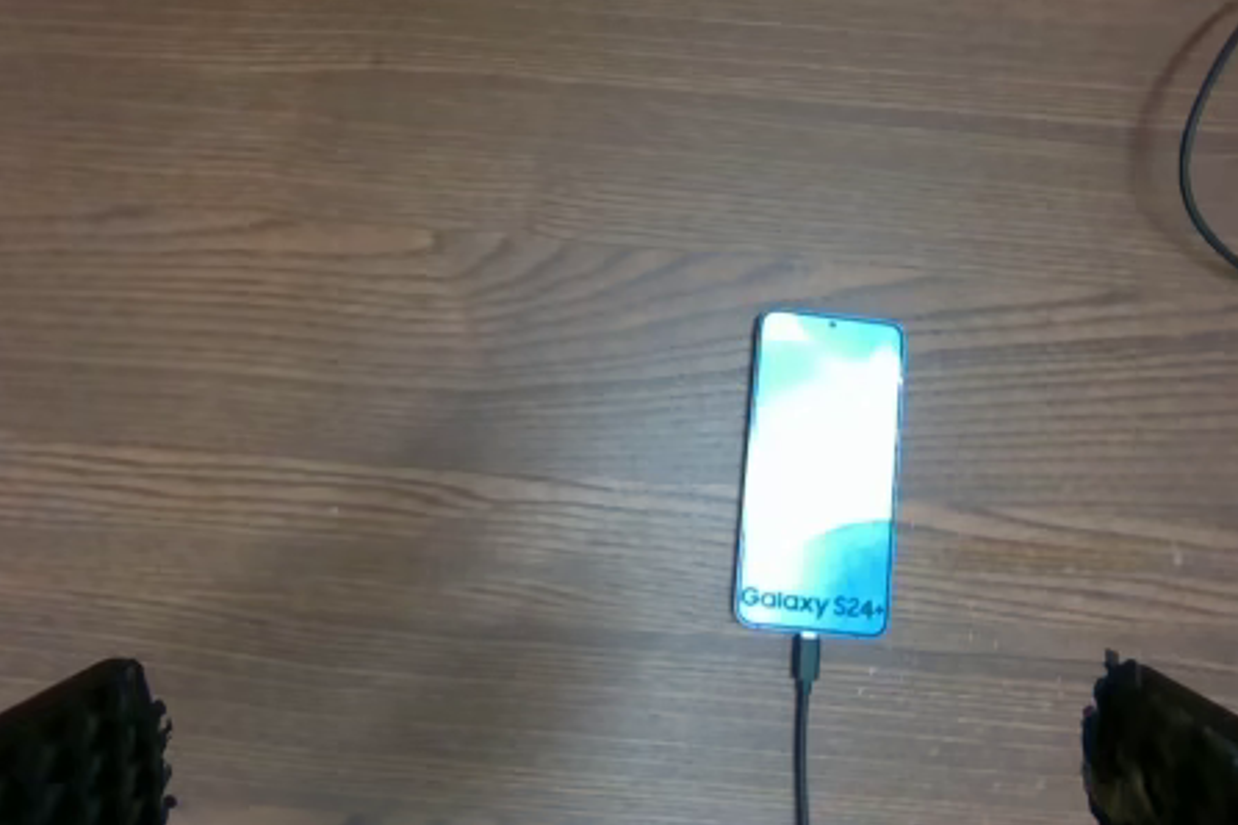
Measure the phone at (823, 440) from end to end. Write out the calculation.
Actual size ≈ 15.5 cm
Edge pixels: (810, 628), (833, 316)
Size in pixels = sqrt((833 - 810)^2 + (628 - 316)^2) = 313 px
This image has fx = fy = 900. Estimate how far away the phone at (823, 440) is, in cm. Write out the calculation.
Distance = focal length * actual size / size in pixels = 900 * 15.5 / 313 = 44.6 cm
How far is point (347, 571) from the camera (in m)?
0.434
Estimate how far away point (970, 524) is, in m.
0.453
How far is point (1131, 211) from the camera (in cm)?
48.4
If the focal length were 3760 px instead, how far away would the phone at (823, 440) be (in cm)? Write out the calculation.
Distance = focal length * actual size / size in pixels = 3760 * 15.5 / 313 = 186.2 cm
